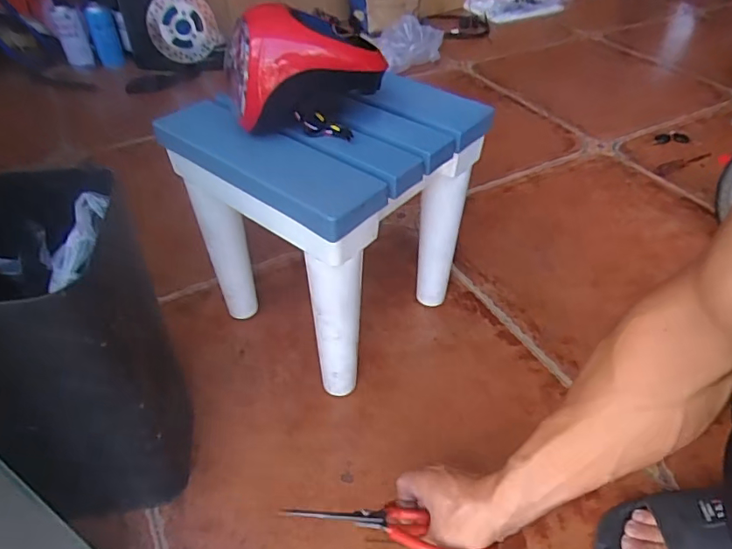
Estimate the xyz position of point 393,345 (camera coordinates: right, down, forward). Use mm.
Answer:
(37, 97, 703)

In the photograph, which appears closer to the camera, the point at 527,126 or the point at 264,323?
the point at 264,323

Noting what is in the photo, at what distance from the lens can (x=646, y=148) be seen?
105.4 cm

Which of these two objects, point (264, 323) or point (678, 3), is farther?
point (678, 3)

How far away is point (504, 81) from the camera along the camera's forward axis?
138.3cm

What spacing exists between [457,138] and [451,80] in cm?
88.8

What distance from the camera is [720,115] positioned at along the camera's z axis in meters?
1.174

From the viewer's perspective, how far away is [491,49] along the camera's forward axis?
1.408 meters

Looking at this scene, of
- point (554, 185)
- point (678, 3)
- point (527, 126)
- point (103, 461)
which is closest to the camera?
point (103, 461)

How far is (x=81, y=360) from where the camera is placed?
0.361m

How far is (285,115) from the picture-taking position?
0.509 m

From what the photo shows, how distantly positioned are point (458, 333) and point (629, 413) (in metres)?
0.347

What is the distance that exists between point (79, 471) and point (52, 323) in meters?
0.208

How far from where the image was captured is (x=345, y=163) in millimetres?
480

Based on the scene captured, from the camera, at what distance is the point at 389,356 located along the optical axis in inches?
27.19

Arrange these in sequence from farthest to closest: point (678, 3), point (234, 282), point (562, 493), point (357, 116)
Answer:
point (678, 3)
point (234, 282)
point (357, 116)
point (562, 493)

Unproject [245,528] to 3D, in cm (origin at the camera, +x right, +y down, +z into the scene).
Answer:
(-12.3, 25.9, 52.6)

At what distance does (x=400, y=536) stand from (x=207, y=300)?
1.459ft

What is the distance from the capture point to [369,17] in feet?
4.816

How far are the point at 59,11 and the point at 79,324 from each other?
1.174 metres

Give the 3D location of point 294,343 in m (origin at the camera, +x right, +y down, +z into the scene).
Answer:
(-0.098, 0.094, 0.700)

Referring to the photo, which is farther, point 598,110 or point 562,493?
point 598,110

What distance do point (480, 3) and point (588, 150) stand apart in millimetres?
836
